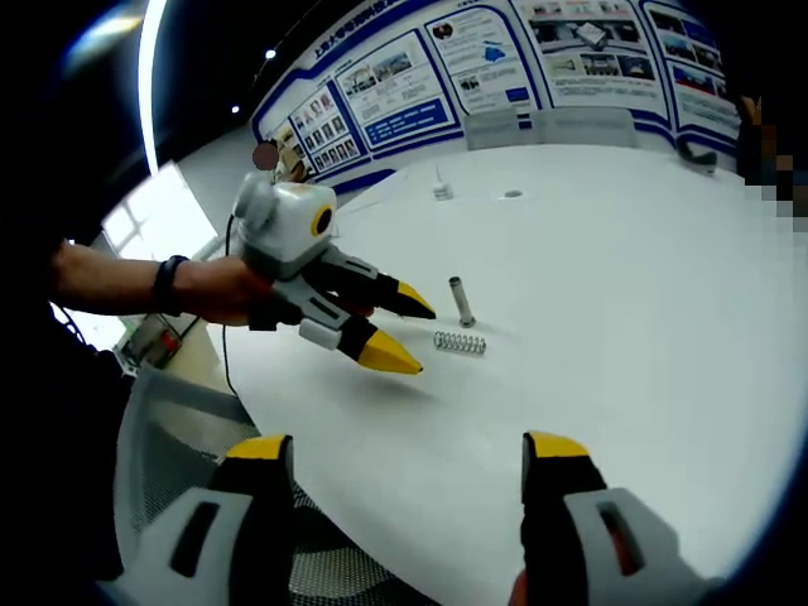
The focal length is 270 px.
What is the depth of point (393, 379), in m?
0.258
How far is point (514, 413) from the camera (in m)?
0.186
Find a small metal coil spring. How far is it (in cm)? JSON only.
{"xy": [450, 341], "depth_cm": 26.3}
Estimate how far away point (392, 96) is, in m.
1.922
